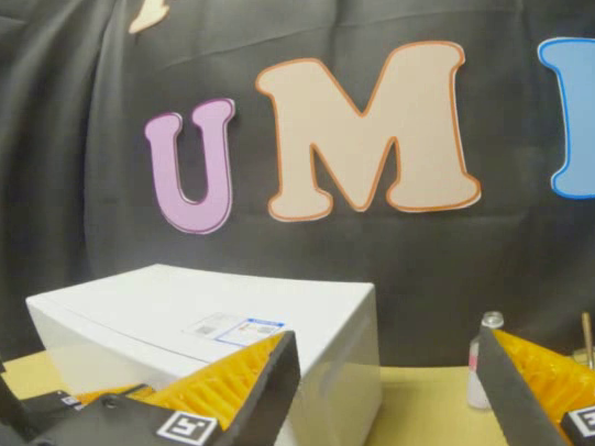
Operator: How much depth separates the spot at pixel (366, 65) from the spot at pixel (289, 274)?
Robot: 0.118 m
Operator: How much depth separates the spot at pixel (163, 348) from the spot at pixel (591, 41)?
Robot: 0.047 m
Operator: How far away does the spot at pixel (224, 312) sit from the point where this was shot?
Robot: 0.386 m
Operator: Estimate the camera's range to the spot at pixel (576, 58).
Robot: 0.365 m
